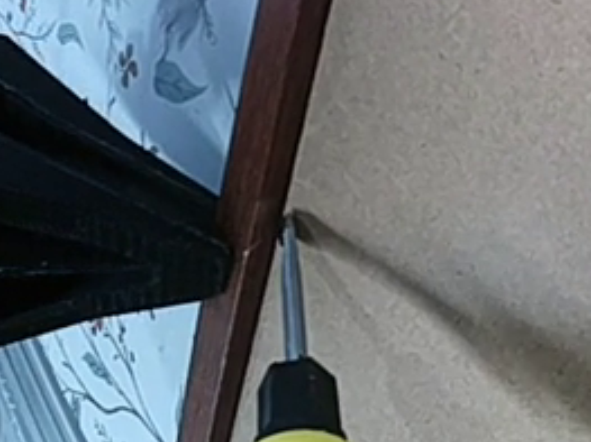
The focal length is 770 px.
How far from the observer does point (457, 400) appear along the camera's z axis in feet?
0.440

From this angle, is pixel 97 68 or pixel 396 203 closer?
pixel 396 203

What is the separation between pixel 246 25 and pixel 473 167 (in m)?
0.087

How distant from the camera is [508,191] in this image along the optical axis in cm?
12.0

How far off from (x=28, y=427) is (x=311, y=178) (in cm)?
31.2

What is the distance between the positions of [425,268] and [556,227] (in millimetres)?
30

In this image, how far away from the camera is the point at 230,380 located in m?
0.191

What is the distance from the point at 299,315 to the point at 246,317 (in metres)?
0.036

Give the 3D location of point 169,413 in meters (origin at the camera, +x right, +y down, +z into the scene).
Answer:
(-0.042, 0.064, 0.247)

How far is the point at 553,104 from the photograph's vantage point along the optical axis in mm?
111

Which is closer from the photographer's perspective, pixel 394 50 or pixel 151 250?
pixel 394 50

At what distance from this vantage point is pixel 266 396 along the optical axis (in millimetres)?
120

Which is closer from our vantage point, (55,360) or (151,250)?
(151,250)

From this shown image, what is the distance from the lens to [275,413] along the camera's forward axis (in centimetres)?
11.4

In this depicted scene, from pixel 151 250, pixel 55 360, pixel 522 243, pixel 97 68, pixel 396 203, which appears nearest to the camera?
pixel 522 243

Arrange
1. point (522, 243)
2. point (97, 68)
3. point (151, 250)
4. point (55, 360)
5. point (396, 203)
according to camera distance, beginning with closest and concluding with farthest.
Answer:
point (522, 243) < point (396, 203) < point (151, 250) < point (97, 68) < point (55, 360)

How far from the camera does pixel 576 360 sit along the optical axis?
0.369 ft

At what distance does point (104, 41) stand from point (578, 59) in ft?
0.640

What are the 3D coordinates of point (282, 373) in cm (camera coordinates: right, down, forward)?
(-0.2, 2.4, 12.1)

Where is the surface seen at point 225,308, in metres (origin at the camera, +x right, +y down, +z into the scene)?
(-0.017, 0.021, 0.182)

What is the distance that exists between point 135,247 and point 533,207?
0.089 metres

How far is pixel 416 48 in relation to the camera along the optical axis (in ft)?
0.437

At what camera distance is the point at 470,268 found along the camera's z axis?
5.06 inches
